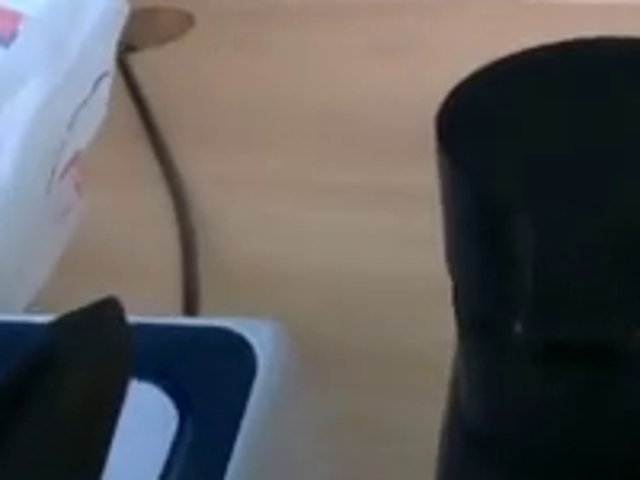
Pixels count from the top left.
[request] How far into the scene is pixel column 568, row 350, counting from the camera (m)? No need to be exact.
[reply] about 0.09 metres
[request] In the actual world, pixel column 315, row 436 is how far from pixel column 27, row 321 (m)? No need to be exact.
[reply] about 0.06 metres
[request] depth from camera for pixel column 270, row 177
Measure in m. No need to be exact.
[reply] about 0.37 metres
